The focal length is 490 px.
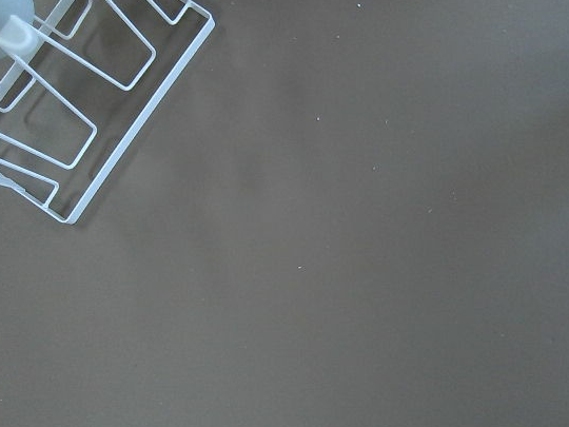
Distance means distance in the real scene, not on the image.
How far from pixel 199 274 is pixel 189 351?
0.066m

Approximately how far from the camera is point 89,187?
435 mm

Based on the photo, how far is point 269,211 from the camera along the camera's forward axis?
428 millimetres

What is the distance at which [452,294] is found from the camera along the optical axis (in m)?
0.408

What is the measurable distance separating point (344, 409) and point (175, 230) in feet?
0.686

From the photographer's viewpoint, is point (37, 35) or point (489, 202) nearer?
point (37, 35)

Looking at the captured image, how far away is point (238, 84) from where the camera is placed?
44.2 cm

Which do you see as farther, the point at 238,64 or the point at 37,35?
the point at 238,64

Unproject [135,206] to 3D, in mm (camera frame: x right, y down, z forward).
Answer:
(-132, -7, 437)

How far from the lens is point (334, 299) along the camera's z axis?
0.415m

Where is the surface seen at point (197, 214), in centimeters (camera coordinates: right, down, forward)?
(-7.6, 0.1, 43.2)

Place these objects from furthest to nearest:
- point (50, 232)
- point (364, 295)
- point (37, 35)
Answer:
1. point (50, 232)
2. point (364, 295)
3. point (37, 35)

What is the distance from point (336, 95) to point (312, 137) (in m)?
0.044

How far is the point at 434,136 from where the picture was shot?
1.392 ft

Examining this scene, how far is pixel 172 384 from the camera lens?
0.418 meters

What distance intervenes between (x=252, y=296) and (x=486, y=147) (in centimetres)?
23.9

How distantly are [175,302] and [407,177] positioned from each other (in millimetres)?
227

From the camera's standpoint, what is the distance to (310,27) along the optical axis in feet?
1.454

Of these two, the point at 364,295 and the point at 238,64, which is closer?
the point at 364,295

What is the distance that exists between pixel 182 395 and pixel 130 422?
0.051 m

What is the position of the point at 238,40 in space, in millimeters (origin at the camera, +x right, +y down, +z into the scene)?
(-42, -157, 447)

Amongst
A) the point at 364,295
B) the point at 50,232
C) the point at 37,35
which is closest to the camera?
the point at 37,35

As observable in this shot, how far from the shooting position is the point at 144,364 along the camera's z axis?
0.421 m
